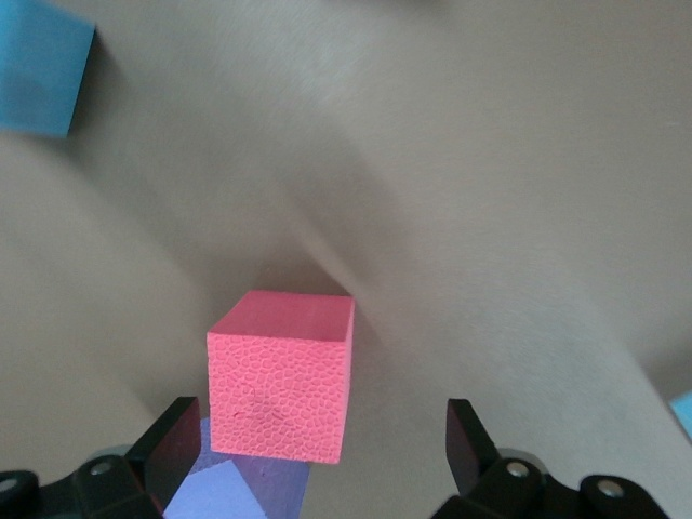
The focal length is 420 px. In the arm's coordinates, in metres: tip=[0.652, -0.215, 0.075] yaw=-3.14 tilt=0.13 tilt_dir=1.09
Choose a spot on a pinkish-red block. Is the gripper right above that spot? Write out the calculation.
Pinkish-red block: at (279, 348)
Going straight down, the gripper lands at: (328, 398)
Gap right in the image ≈ -0.021 m
Gap up in the image ≈ 0.023 m
Image right, in the arm's axes = (cos(yaw), sin(yaw)) = (cos(-3.14), sin(-3.14)) = (-1.000, -0.002)
Image up, in the arm's axes = (-sin(yaw), cos(yaw)) = (0.002, -1.000)
Move = gap right × image right + gap up × image up = -0.021 × (-1.000, -0.002) + 0.023 × (0.002, -1.000) = (0.021, -0.023) m
Goal = tip + move = (0.652, -0.215) + (0.021, -0.023) = (0.673, -0.238) m
Length of the move = √(0.021² + (-0.023)²) = 0.031 m
Lined up (within 0.02 m)? 0.031 ≥ 0.02, so no
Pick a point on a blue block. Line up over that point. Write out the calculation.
Blue block: at (44, 40)
Going straight down, the gripper lands at: (328, 398)
Gap right in the image ≈ -0.128 m
Gap up in the image ≈ 0.158 m
Image right, in the arm's axes = (cos(yaw), sin(yaw)) = (cos(-3.14), sin(-3.14)) = (-1.000, -0.002)
Image up, in the arm's axes = (-sin(yaw), cos(yaw)) = (0.002, -1.000)
Move = gap right × image right + gap up × image up = -0.128 × (-1.000, -0.002) + 0.158 × (0.002, -1.000) = (0.128, -0.158) m
Goal = tip + move = (0.652, -0.215) + (0.128, -0.158) = (0.780, -0.373) m
Length of the move = √(0.128² + (-0.158)²) = 0.203 m
Lined up to begin with (within 0.02 m)? 0.203 ≥ 0.02, so no
